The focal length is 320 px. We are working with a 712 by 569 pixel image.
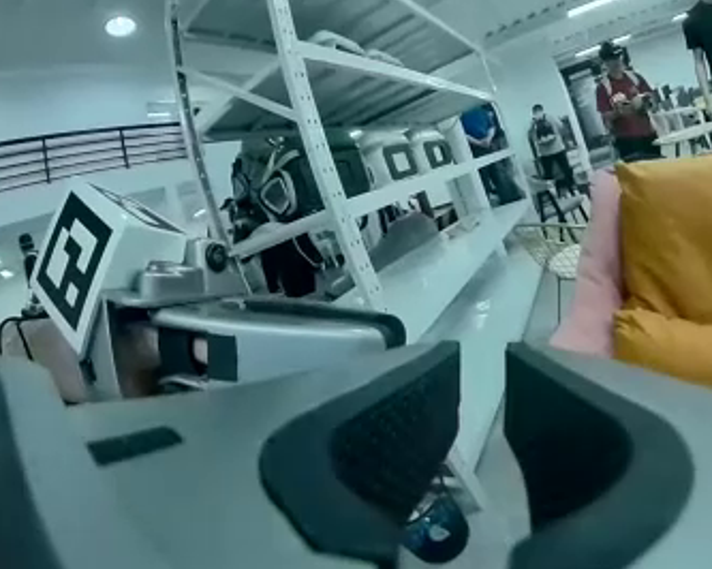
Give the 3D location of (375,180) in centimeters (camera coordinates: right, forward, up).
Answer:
(5.9, 120.9, 38.7)

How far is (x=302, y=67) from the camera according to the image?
2.300 feet

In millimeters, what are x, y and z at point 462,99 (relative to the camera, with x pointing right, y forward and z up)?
(592, 1668, 1113)

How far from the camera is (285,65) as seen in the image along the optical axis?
2.237ft

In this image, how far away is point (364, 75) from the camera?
3.249 feet

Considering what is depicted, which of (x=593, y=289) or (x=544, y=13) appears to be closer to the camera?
(x=593, y=289)

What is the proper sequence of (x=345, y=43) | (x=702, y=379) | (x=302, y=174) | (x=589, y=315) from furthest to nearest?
1. (x=345, y=43)
2. (x=302, y=174)
3. (x=589, y=315)
4. (x=702, y=379)

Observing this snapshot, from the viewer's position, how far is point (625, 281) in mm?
563

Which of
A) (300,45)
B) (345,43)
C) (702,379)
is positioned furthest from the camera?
(345,43)

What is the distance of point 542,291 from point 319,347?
84.20 inches

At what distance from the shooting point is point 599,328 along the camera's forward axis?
1.863 ft

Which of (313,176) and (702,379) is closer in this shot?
(702,379)

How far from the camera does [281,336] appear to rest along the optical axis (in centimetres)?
13.7

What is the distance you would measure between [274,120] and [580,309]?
1.258 meters

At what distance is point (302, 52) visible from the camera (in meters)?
0.712

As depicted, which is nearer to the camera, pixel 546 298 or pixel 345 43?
pixel 345 43

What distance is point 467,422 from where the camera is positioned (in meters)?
1.188

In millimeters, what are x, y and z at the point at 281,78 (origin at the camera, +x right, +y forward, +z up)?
(-252, 840, 558)

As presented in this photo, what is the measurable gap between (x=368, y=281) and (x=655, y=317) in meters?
0.623

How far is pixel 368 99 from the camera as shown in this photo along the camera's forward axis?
1280 mm

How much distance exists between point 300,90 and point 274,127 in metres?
0.672

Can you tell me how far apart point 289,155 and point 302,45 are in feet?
0.986

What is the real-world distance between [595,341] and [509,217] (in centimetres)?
153.1
